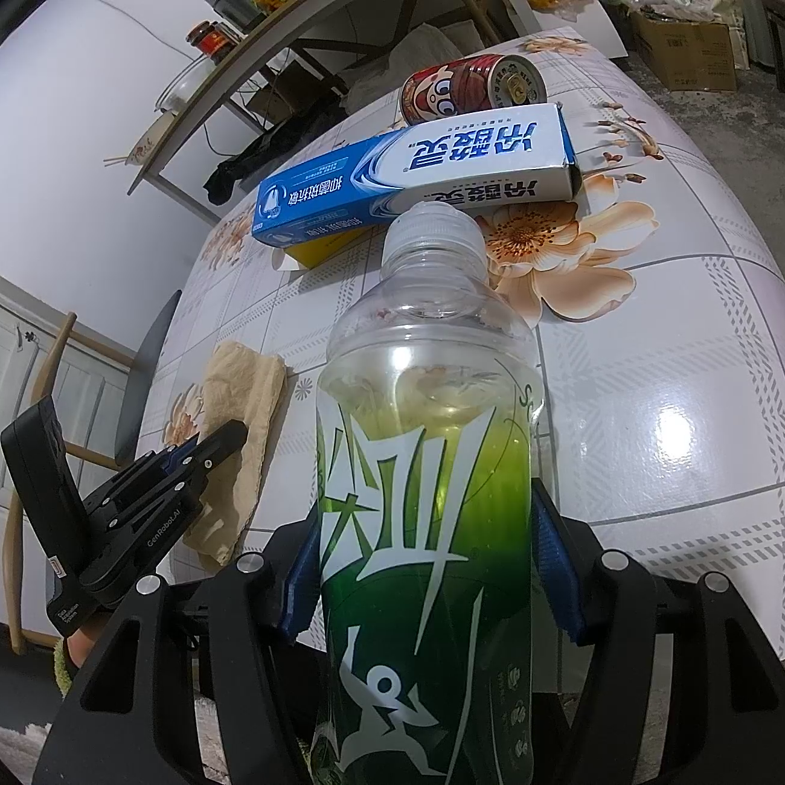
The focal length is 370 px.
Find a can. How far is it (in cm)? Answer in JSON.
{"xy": [479, 83], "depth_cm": 16.0}
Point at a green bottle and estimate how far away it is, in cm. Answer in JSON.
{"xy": [428, 396], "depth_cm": 8.5}
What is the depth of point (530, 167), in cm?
13.6
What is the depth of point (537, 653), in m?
0.101
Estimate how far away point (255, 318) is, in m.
0.290
